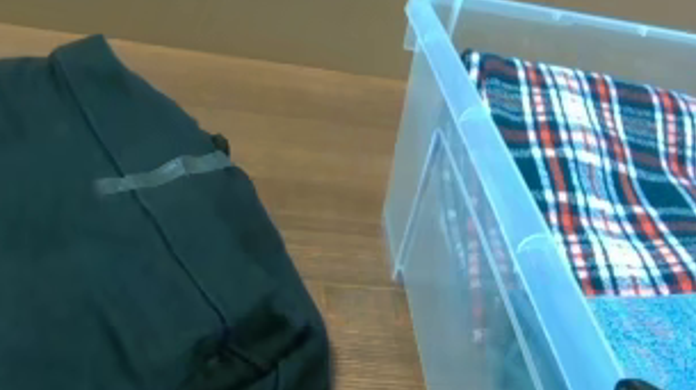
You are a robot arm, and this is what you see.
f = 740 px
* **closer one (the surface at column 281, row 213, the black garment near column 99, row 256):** The black garment near column 99, row 256.
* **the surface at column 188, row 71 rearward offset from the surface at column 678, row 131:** 15.8 cm.
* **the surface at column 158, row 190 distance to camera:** 34.5 cm.
